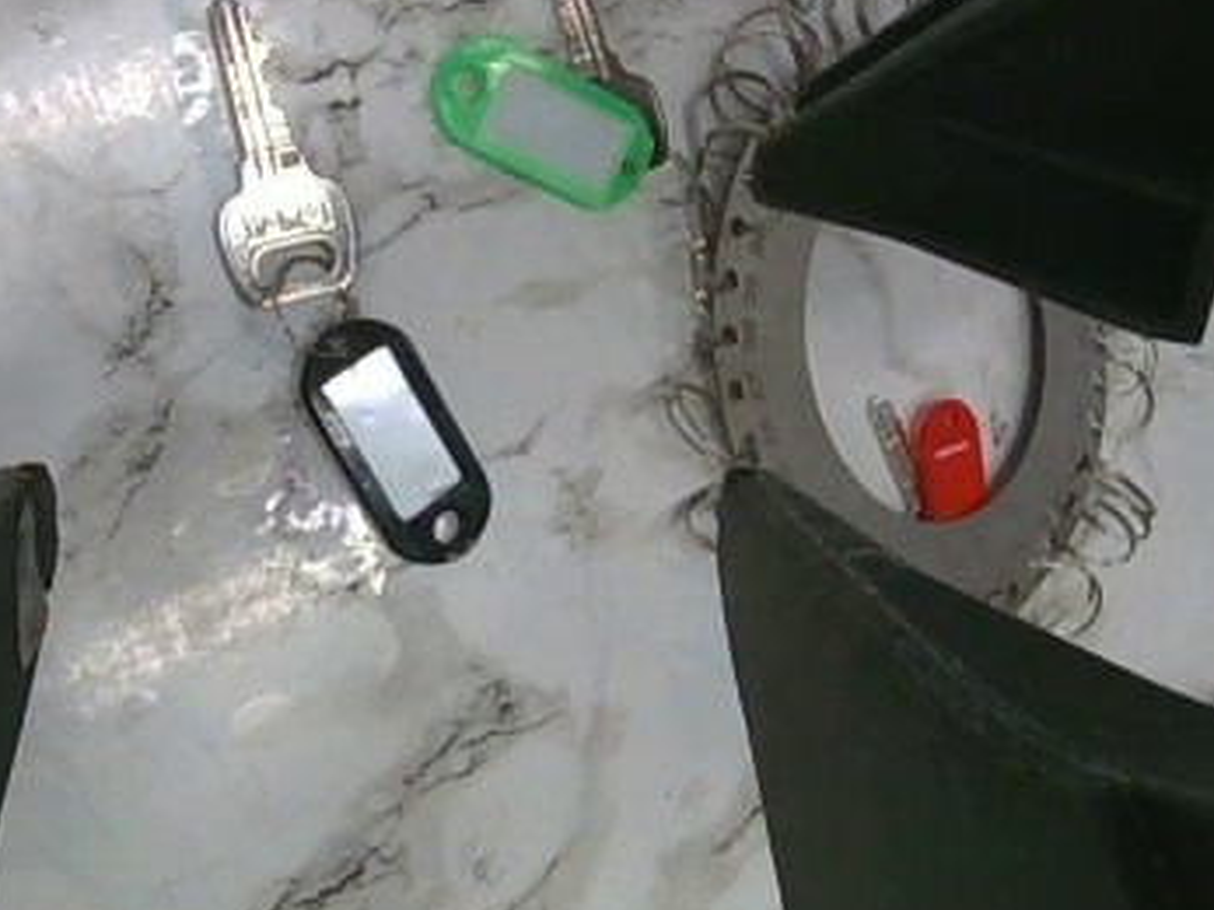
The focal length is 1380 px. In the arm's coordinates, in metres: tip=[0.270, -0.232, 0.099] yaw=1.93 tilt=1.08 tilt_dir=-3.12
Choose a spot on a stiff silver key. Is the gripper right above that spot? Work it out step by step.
Stiff silver key: pixel (285, 225)
Spot straight below the gripper: (125, 496)
Gap right in the picture ≈ 0.026 m
Gap up in the picture ≈ 0.046 m
Picture right, in the arm's axes = (cos(yaw), sin(yaw)) = (cos(1.93), sin(1.93)) = (-0.352, 0.936)
Picture up, in the arm's axes = (-sin(yaw), cos(yaw)) = (-0.936, -0.352)
Move = gap right * picture right + gap up * picture up = 0.026 * (-0.352, 0.936) + 0.046 * (-0.936, -0.352) = (-0.052, 0.008) m
Target = tip + move = (0.270, -0.232) + (-0.052, 0.008) = (0.218, -0.224) m
Distance to move = sqrt((-0.052)^2 + 0.008^2) = 0.053 m
Lined up (within 0.02 m)? 0.053 >= 0.02, so no
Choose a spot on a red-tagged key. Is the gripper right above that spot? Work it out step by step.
Red-tagged key: pixel (946, 439)
Spot straight below the gripper: (125, 496)
Gap right in the picture ≈ 0.194 m
Gap up in the picture ≈ 0.011 m
Picture right, in the arm's axes = (cos(yaw), sin(yaw)) = (cos(1.93), sin(1.93)) = (-0.352, 0.936)
Picture up, in the arm's axes = (-sin(yaw), cos(yaw)) = (-0.936, -0.352)
Move = gap right * picture right + gap up * picture up = 0.194 * (-0.352, 0.936) + 0.011 * (-0.936, -0.352) = (-0.079, 0.178) m
Target = tip + move = (0.270, -0.232) + (-0.079, 0.178) = (0.191, -0.054) m
Distance to move = sqrt((-0.079)^2 + 0.178^2) = 0.195 m
Lined up (within 0.02 m)? 0.195 >= 0.02, so no
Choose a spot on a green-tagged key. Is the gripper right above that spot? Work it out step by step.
Green-tagged key: pixel (512, 106)
Spot straight below the gripper: (125, 496)
Gap right in the picture ≈ 0.071 m
Gap up in the picture ≈ 0.072 m
Picture right, in the arm's axes = (cos(yaw), sin(yaw)) = (cos(1.93), sin(1.93)) = (-0.352, 0.936)
Picture up, in the arm's axes = (-sin(yaw), cos(yaw)) = (-0.936, -0.352)
Move = gap right * picture right + gap up * picture up = 0.071 * (-0.352, 0.936) + 0.072 * (-0.936, -0.352) = (-0.092, 0.041) m
Target = tip + move = (0.270, -0.232) + (-0.092, 0.041) = (0.178, -0.191) m
Distance to move = sqrt((-0.092)^2 + 0.041^2) = 0.101 m
Lined up (within 0.02 m)? 0.101 >= 0.02, so no
